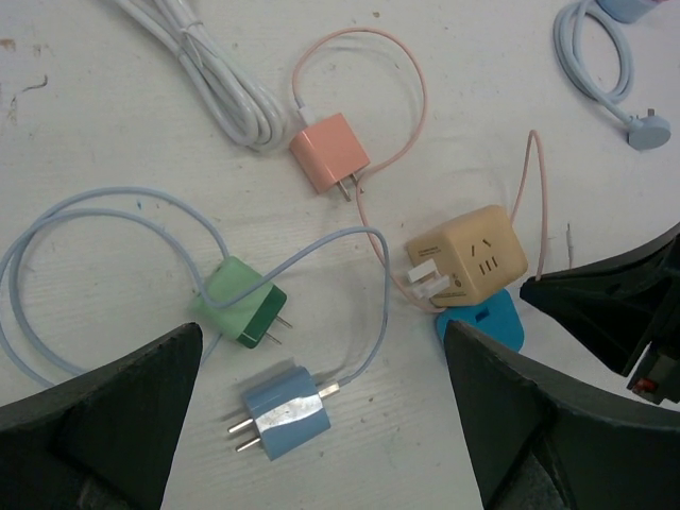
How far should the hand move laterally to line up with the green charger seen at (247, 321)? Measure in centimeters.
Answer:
left 5.1
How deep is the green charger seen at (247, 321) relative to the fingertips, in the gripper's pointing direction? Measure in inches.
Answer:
2.2
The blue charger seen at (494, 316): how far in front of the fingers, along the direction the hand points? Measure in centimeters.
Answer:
9.7
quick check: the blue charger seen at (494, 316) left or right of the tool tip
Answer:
right
